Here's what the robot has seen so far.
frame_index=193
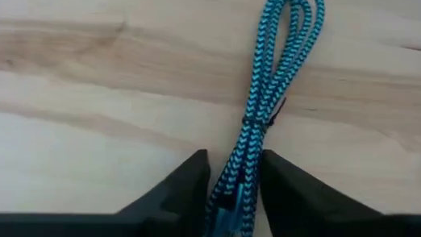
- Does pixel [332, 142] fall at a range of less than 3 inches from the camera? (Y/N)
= N
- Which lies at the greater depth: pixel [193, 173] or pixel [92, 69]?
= pixel [92, 69]
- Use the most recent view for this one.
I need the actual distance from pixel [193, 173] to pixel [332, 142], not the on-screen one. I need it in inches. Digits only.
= 2.6
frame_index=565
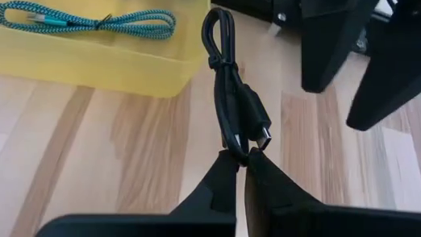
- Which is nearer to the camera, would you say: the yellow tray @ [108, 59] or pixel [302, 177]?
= yellow tray @ [108, 59]
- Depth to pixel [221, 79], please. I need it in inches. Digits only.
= 4.6
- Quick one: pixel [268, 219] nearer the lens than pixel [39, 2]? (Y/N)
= Y
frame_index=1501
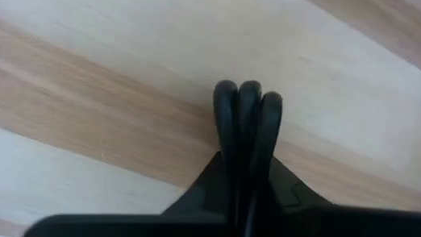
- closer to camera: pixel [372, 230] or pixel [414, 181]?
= pixel [372, 230]
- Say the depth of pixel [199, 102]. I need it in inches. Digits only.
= 4.2
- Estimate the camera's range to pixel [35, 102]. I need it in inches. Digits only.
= 3.9
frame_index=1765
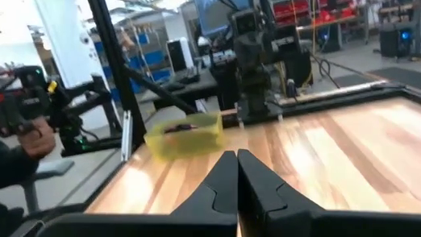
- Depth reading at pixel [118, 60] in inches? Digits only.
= 28.0
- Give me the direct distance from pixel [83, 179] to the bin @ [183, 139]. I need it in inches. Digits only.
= 10.7
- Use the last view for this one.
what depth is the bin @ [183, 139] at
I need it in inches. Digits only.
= 23.9
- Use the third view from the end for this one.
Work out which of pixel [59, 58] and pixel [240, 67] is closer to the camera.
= pixel [59, 58]
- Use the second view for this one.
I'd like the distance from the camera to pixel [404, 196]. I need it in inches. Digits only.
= 10.0
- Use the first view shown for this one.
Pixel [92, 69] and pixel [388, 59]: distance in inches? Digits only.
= 5.3
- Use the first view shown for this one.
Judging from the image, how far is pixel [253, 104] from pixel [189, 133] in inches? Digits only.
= 1.2
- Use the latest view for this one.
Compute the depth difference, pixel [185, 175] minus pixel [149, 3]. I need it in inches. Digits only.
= -167.1
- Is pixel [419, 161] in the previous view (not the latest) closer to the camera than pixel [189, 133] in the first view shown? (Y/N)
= N
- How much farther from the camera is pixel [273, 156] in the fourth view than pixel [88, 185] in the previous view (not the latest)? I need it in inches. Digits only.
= 16.4
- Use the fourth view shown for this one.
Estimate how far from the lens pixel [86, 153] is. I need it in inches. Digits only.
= 32.3
